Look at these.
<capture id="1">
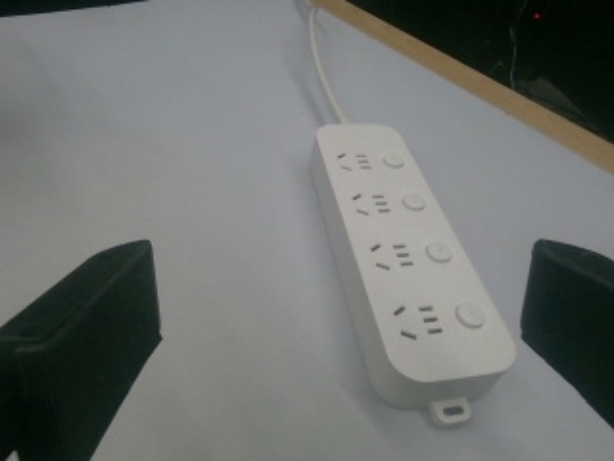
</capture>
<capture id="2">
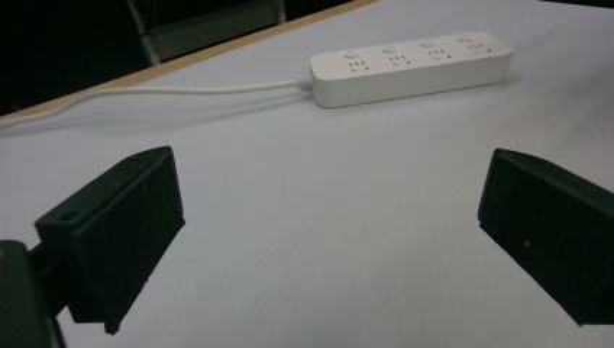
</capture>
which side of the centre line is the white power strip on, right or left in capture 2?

Right

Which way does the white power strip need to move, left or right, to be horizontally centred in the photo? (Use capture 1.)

Left

